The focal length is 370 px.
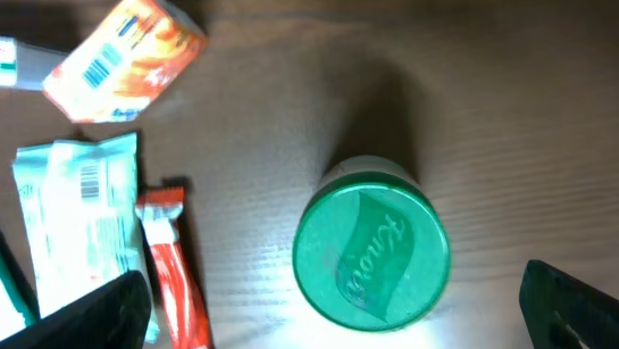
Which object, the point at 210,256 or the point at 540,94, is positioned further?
the point at 210,256

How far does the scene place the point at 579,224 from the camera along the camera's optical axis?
21.8cm

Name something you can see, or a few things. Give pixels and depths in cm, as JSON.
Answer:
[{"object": "green-lidded Kraft canister", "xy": [371, 259], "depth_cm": 15.0}]

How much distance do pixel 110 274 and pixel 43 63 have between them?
12.9 cm

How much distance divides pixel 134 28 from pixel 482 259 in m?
0.236

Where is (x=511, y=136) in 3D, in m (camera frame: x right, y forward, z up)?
(0.122, 0.214, 0.023)

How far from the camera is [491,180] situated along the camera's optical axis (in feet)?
0.723

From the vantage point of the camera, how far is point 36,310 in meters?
0.274

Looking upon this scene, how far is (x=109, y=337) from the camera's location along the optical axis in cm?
8.3

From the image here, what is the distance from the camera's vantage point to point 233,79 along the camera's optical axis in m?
0.231

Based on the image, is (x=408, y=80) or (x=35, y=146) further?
(x=35, y=146)

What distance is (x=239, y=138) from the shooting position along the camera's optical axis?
0.237 metres

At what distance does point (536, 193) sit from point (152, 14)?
0.773 ft

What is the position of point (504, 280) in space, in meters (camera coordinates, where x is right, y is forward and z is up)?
(0.125, 0.230, -0.067)

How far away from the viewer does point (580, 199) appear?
0.215 metres

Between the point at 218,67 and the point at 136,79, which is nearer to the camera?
the point at 136,79

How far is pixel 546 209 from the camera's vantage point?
0.219m

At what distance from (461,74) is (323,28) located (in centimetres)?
8.7
